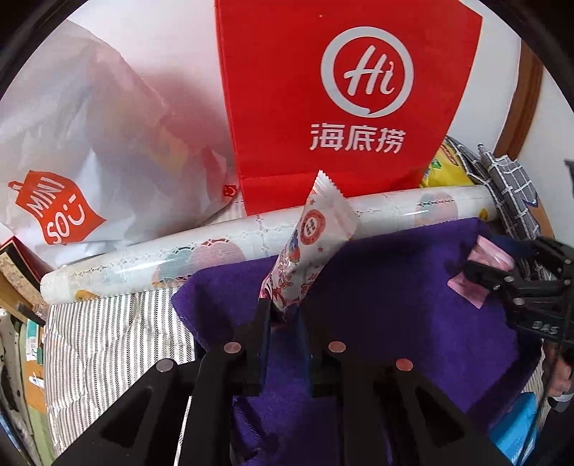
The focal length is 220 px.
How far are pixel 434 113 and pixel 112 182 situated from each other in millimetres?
284

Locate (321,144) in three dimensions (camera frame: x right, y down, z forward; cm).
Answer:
(3.4, -9.1, 17.5)

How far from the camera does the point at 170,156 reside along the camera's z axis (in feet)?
0.503

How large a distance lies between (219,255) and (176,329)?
0.078m

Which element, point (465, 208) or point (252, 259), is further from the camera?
point (465, 208)

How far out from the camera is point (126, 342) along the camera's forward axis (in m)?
0.152

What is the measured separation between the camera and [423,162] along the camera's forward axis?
20.0cm

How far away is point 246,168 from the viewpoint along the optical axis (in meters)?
0.185

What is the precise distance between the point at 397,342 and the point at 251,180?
19.2 cm

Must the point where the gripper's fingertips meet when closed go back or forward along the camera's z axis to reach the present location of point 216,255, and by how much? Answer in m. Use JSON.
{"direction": "forward", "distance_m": 0.028}

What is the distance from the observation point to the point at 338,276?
7.11 inches

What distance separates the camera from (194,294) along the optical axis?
143 millimetres

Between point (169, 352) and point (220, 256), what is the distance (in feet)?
0.312

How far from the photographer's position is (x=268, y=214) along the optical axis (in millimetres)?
178

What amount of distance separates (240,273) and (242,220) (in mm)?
45

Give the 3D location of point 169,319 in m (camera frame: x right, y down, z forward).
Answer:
(-0.100, 0.062, 0.169)

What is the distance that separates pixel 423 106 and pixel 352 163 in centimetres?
9.6

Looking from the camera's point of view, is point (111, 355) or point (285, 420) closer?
point (285, 420)

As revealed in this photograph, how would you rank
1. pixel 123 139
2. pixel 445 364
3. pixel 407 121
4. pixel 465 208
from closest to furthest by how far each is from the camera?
pixel 123 139, pixel 445 364, pixel 407 121, pixel 465 208

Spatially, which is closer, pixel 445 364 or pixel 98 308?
pixel 445 364

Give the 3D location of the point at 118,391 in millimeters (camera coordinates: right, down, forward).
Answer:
(-147, 127, 124)

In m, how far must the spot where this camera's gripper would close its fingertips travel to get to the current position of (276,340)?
0.040

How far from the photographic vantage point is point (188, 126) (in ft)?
0.586

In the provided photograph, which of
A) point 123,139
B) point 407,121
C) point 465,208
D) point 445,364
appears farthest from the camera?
point 465,208

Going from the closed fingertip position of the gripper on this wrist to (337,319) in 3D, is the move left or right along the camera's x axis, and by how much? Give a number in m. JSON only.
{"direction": "right", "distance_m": 0.043}

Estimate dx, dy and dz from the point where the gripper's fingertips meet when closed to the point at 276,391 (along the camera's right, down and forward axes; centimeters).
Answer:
(-0.5, 6.7, 0.3)

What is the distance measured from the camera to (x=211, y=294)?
0.151 m
